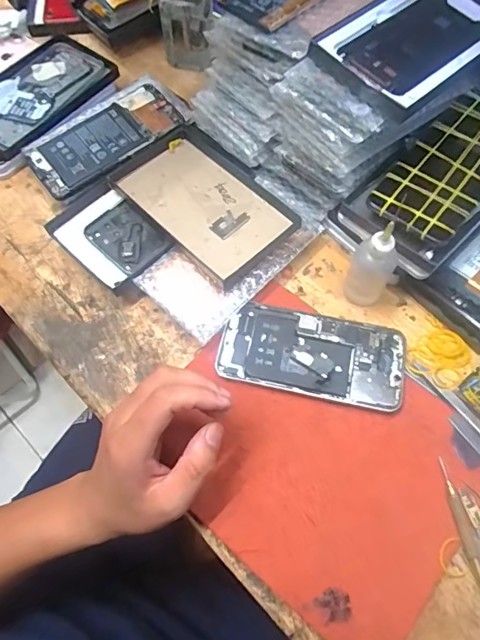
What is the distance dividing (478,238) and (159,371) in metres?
0.324

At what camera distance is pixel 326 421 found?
393 millimetres

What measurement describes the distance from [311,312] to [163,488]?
0.683ft

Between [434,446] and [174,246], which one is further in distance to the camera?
[174,246]

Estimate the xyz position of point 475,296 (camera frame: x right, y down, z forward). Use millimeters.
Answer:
(205, -21, 409)

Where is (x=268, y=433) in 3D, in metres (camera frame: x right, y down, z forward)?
(0.023, 0.094, 0.389)

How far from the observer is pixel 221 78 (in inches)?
18.14

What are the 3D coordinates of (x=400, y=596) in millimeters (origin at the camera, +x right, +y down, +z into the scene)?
(115, 198, 338)

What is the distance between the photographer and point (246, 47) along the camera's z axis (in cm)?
41.7

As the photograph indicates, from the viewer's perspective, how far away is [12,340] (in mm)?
1119

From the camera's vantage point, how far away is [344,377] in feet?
1.331

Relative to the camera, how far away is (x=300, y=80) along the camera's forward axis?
1.233 feet

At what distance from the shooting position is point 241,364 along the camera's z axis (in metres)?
0.411

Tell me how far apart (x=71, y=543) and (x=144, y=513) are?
0.219ft

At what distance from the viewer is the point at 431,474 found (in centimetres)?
37.1

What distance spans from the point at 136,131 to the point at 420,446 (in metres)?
0.416

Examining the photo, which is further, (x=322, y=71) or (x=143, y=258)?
(x=143, y=258)

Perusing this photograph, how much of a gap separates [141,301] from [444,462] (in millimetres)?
297

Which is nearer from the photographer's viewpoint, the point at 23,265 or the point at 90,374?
the point at 90,374

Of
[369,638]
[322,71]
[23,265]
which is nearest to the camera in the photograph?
[369,638]

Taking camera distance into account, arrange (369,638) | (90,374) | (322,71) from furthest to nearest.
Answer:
(90,374), (322,71), (369,638)

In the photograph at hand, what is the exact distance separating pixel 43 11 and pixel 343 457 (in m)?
0.664

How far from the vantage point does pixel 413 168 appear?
0.410 m
